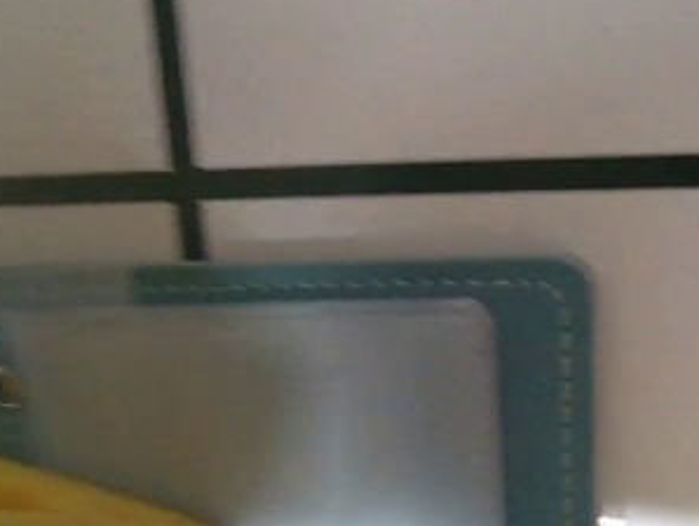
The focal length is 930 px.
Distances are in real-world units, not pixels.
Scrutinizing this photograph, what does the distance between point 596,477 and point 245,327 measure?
4.9cm

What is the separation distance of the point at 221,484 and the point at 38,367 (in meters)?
0.030

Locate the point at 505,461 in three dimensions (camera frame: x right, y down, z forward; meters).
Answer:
(0.020, 0.025, 0.115)

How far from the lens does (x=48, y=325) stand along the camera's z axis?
0.129m

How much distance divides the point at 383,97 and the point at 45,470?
72 mm

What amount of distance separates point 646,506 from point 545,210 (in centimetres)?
3.9

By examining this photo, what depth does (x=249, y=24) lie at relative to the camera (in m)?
0.114

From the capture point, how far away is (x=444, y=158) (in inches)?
4.36

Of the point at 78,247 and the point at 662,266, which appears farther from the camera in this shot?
the point at 78,247

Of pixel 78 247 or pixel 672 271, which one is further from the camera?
pixel 78 247

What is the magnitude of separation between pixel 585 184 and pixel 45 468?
0.085m

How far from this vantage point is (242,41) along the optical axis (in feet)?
0.377

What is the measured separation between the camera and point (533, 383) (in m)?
0.112

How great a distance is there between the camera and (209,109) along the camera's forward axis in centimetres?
11.8

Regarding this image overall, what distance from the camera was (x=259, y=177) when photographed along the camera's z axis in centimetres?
11.8

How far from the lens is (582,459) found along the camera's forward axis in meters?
0.113

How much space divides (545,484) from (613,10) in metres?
0.057

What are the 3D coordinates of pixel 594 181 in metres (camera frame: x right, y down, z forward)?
(0.028, -0.009, 0.107)

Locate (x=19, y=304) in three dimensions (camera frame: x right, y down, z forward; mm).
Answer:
(-44, 6, 130)

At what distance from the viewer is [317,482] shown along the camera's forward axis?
0.123 m
